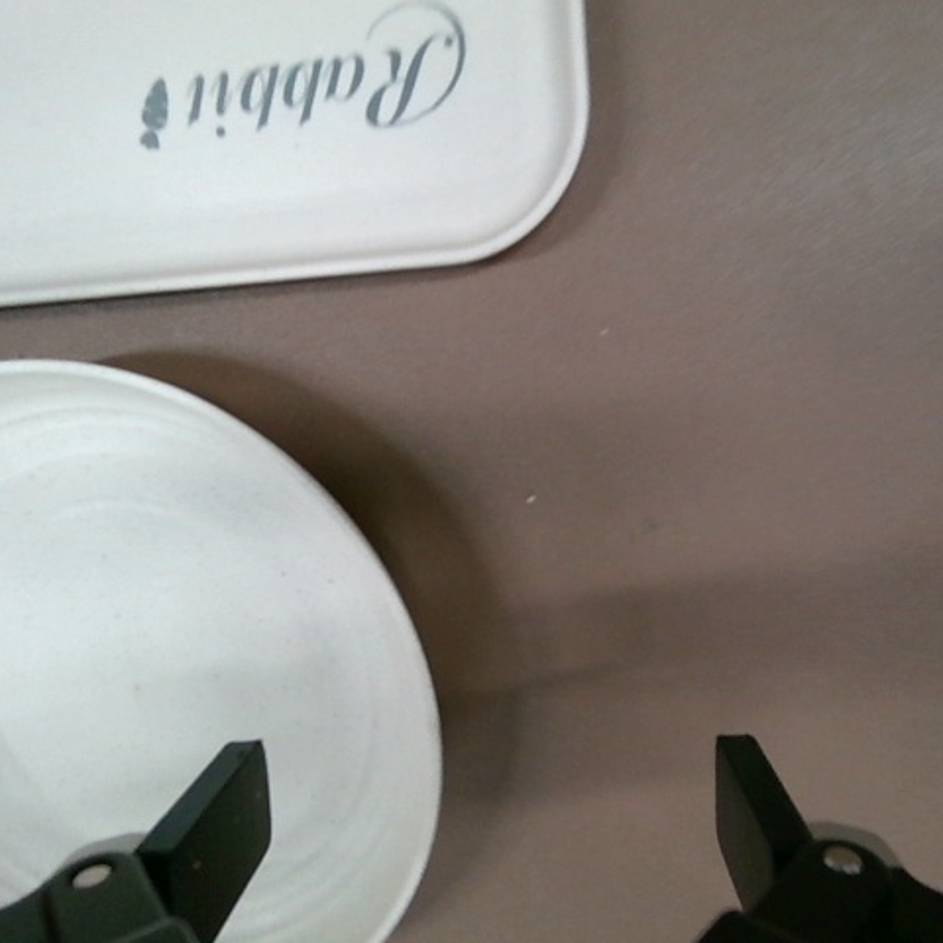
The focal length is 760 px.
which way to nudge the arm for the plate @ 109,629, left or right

left

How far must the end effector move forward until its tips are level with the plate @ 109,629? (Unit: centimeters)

6.1 centimeters

